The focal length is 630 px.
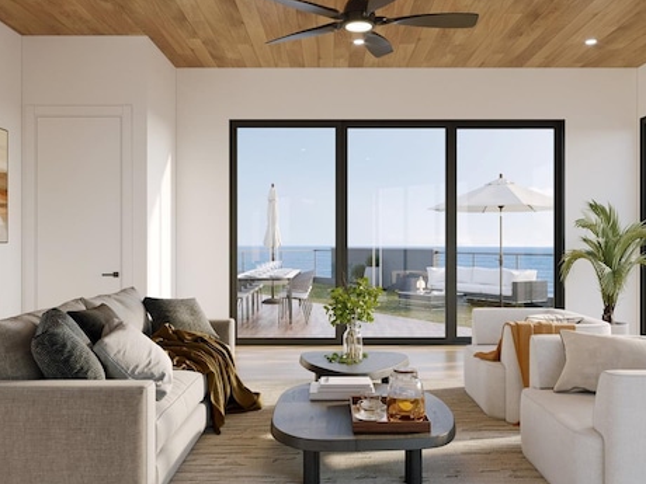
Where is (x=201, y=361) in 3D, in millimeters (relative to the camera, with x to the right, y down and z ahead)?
(-758, 745, 3949)

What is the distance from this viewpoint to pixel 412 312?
712 cm

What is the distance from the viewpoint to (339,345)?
6.95 metres

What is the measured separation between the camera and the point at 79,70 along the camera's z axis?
5.95 metres

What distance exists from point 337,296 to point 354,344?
40 centimetres

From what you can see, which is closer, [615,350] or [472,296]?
[615,350]

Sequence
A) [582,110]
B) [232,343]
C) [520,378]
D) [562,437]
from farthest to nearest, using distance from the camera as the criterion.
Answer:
1. [582,110]
2. [232,343]
3. [520,378]
4. [562,437]

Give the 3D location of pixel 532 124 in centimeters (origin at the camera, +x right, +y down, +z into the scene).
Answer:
(234, -132, 705)

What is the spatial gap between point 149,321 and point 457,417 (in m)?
2.19

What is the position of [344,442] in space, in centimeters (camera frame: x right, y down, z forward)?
(10, 88, 275)

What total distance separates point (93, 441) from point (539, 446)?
6.85 ft

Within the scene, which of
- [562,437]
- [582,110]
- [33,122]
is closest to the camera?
[562,437]

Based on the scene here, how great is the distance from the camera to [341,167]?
7077 mm

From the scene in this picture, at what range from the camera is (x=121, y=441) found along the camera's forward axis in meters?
2.55

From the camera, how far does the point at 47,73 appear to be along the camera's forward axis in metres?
5.95

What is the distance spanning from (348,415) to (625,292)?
5.02 meters

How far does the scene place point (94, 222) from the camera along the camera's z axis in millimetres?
5962

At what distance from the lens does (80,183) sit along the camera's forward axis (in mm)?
5965

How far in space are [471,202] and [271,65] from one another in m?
2.66

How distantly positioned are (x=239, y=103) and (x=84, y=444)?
5.05 meters

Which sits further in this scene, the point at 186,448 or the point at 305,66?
the point at 305,66

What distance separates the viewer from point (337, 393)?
3415 millimetres

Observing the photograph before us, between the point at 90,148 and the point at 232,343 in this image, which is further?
the point at 90,148
